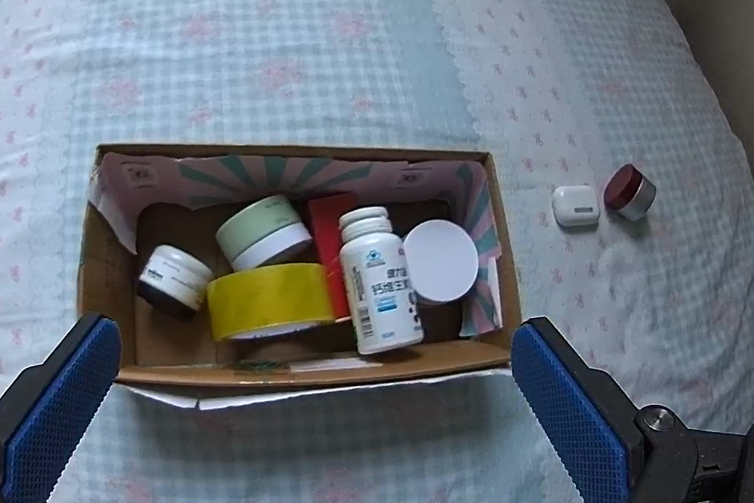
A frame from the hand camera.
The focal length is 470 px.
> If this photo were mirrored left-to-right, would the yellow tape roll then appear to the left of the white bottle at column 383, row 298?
no
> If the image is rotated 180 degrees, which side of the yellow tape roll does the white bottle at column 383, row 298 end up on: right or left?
left
